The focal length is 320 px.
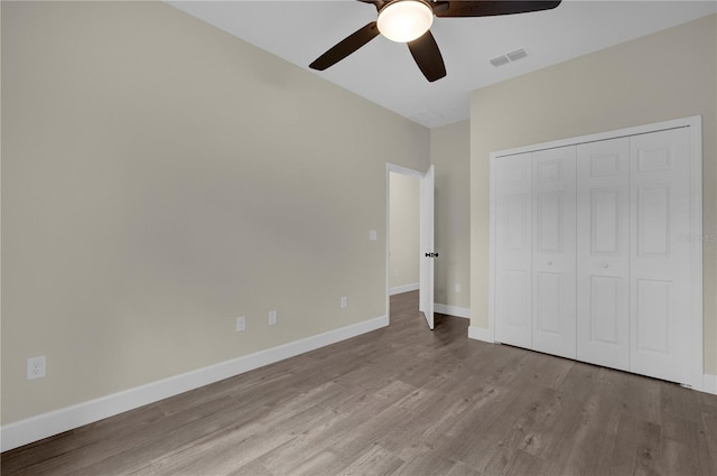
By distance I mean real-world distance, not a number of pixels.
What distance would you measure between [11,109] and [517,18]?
11.1 ft

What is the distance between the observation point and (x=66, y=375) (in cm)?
196

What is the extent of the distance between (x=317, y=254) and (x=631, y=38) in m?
3.44

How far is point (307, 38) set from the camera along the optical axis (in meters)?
2.75

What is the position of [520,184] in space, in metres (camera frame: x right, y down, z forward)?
(1.72, -0.57, 3.39)

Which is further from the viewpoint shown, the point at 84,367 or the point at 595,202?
the point at 595,202

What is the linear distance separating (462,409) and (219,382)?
6.19 ft

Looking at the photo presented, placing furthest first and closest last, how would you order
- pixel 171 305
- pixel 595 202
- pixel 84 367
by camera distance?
pixel 595 202
pixel 171 305
pixel 84 367

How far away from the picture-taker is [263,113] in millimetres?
2963

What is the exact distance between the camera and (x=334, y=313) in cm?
360

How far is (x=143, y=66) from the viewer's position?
2.27 metres

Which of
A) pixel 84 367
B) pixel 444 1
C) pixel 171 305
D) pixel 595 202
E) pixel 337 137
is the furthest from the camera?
pixel 337 137

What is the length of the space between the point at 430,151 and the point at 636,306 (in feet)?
10.8

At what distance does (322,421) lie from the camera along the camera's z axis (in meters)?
2.05

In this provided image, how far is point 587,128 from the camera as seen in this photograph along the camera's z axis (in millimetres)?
2996

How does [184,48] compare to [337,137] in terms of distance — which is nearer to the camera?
[184,48]

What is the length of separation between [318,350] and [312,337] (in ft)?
0.49

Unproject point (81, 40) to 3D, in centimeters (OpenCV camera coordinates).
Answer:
(-175, -124, 202)

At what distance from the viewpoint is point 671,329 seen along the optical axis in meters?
2.59

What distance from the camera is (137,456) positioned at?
1.73 m

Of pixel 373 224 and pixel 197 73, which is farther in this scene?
pixel 373 224

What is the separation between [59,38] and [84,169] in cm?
78

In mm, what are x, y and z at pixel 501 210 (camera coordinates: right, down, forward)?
(1570, -308, 3521)
